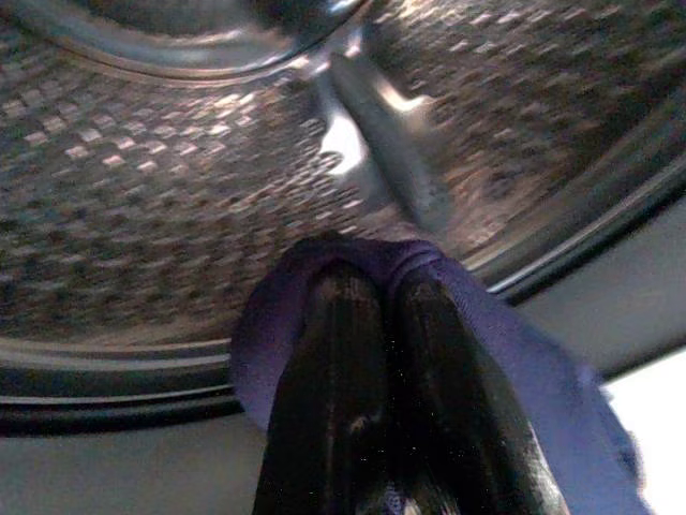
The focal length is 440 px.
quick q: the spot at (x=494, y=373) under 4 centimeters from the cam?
No
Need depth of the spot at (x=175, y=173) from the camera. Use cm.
33.6
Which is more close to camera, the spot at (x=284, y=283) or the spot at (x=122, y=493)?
spot at (x=284, y=283)
